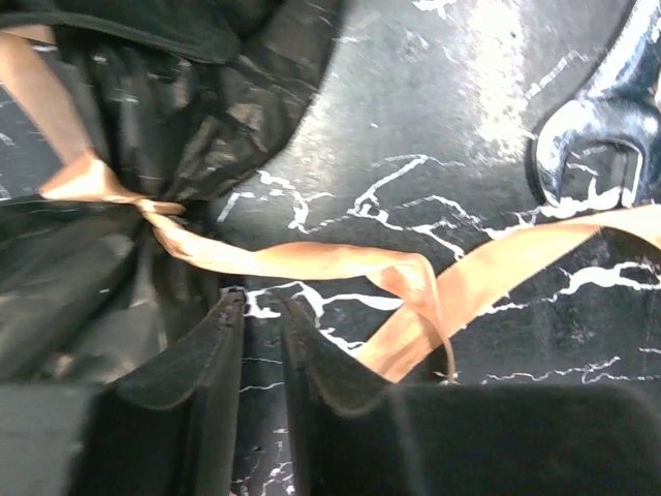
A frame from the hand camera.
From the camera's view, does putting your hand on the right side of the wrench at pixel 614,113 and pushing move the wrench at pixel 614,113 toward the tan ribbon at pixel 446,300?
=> yes
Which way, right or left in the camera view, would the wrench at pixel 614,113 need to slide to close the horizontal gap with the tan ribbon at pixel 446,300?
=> left
